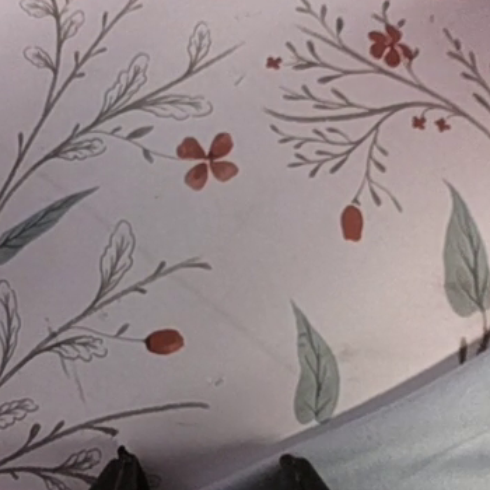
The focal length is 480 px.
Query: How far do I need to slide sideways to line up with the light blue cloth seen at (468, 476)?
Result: Right: 6.2 cm
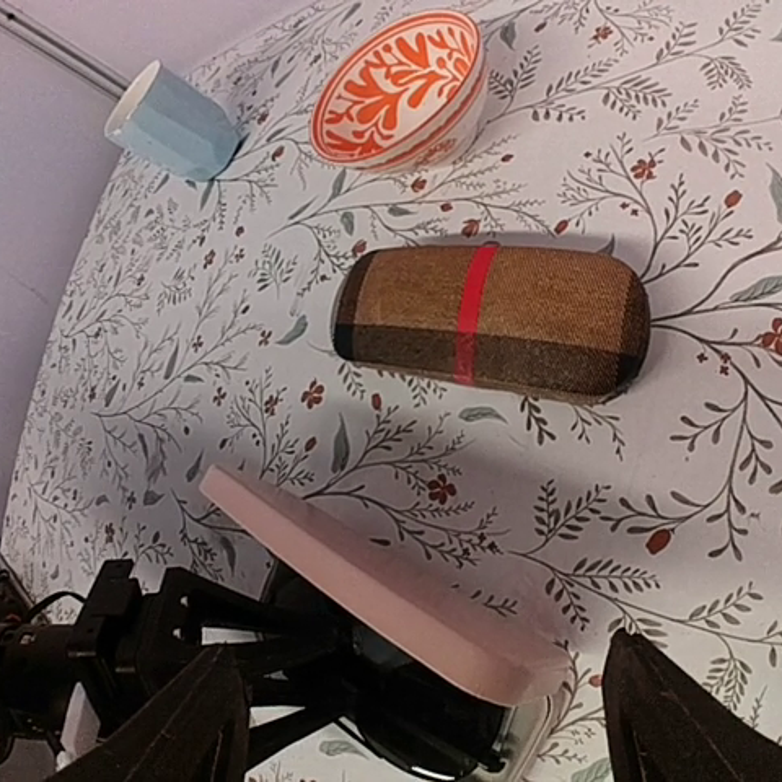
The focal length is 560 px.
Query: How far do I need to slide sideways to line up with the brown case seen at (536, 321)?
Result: Right: 4.5 cm
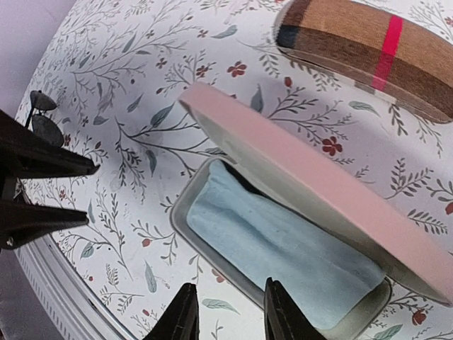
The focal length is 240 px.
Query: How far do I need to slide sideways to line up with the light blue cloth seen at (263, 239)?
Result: Right: 2.3 cm
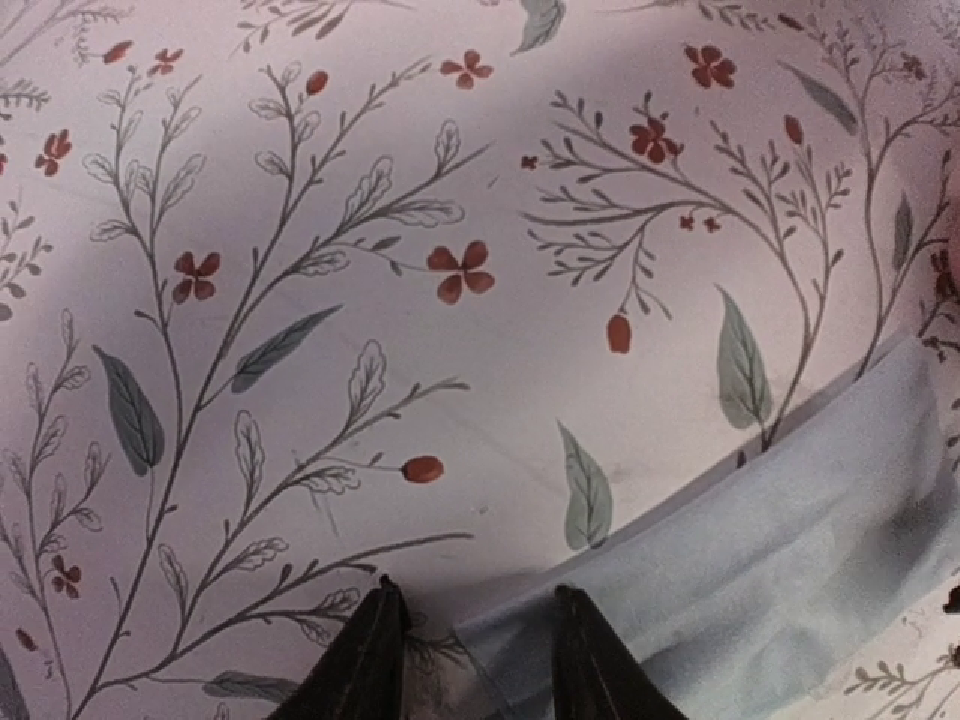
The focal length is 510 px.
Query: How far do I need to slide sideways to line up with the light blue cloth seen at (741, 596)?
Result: Right: 5.8 cm
